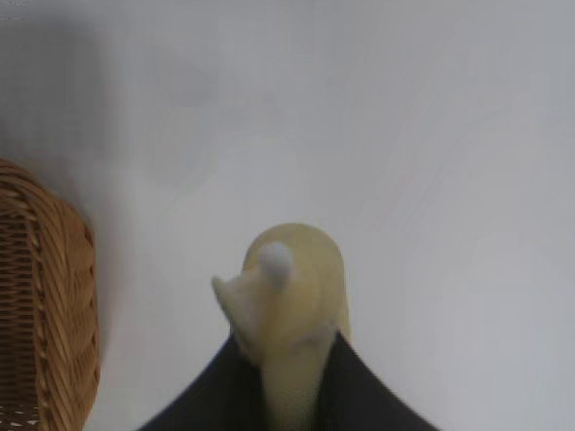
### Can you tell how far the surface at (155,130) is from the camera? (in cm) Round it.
About 31 centimeters.

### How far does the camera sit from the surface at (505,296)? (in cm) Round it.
About 31 centimeters.

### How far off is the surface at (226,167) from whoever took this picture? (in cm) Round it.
About 31 centimeters.

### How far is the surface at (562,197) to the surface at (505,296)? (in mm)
About 68 millimeters.

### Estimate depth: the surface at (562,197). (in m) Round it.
About 0.29 meters.

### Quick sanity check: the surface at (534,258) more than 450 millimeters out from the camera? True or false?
False.

